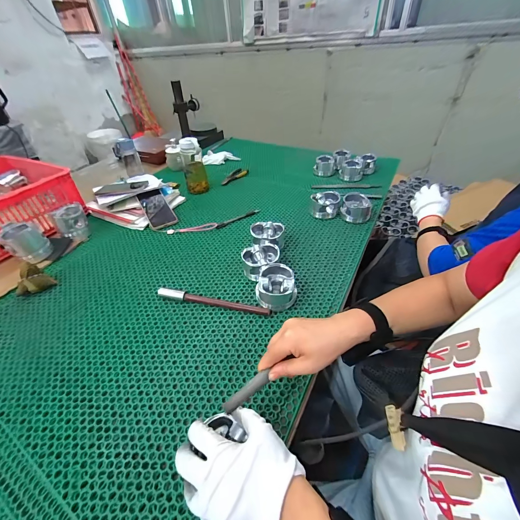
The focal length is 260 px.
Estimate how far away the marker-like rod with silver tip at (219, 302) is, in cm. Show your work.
Edges: (157, 292), (271, 311)
True size: about 24.4 cm
Apparent size = sqrt((271 - 157)^2 + (311 - 292)^2) = 116 px
Depth = focal length * true size / apparent size = 260 * 24.4 / 116 = 54.7 cm
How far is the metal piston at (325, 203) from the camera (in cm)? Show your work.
Edges: (310, 198), (341, 198)
True size: about 9.3 cm
Apparent size = 341 - 310 = 31 px
Depth = focal length * true size / apparent size = 260 * 9.3 / 31 = 78.0 cm
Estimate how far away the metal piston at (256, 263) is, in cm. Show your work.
Edges: (245, 275), (276, 245)
True size: about 10.1 cm
Apparent size = sqrt((276 - 245)^2 + (275 - 245)^2) = 43 px
Depth = focal length * true size / apparent size = 260 * 10.1 / 43 = 61.1 cm
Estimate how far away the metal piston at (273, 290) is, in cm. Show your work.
Edges: (276, 263), (276, 312)
True size: about 10.2 cm
Apparent size = 312 - 263 = 49 px
Depth = focal length * true size / apparent size = 260 * 10.2 / 49 = 54.1 cm
